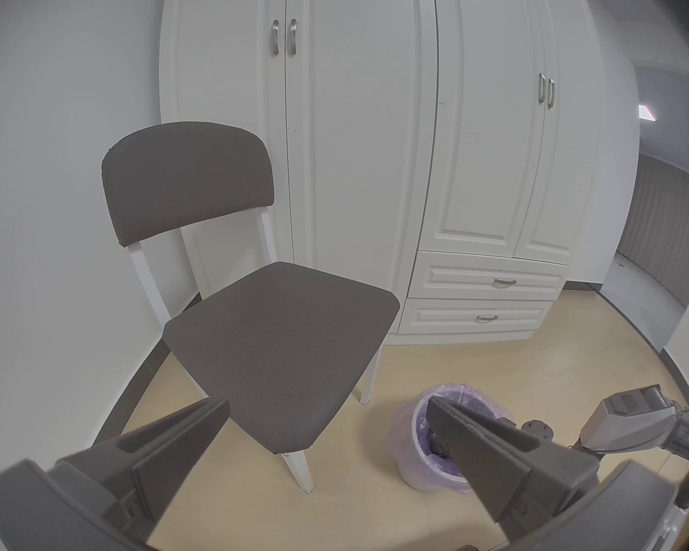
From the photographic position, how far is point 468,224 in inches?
26.15

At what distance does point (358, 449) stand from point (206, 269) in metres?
0.79

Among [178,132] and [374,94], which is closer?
[178,132]

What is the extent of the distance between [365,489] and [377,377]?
1.308 feet

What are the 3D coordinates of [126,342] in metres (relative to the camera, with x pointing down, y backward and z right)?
(0.226, -0.534, -0.773)

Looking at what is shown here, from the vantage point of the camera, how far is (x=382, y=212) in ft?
2.10

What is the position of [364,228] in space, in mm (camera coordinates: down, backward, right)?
(-145, -665, 62)

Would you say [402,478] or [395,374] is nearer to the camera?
[402,478]

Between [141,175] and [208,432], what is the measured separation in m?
0.42

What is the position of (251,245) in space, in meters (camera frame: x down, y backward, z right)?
(-0.100, -0.667, -0.299)

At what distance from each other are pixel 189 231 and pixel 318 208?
1.453 feet

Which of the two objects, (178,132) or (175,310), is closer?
(178,132)

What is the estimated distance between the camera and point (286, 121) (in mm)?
508

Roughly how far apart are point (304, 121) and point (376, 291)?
0.48 m

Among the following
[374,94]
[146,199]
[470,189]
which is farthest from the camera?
[470,189]

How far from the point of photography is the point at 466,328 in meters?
0.89

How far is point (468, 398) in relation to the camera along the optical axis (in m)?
0.46

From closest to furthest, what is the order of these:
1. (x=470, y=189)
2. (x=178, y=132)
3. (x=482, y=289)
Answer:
(x=178, y=132), (x=470, y=189), (x=482, y=289)

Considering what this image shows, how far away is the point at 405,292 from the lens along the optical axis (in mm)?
785

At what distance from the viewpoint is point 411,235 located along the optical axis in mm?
680

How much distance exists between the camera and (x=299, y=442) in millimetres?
202

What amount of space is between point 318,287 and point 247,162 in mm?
338

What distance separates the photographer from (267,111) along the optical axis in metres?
0.49
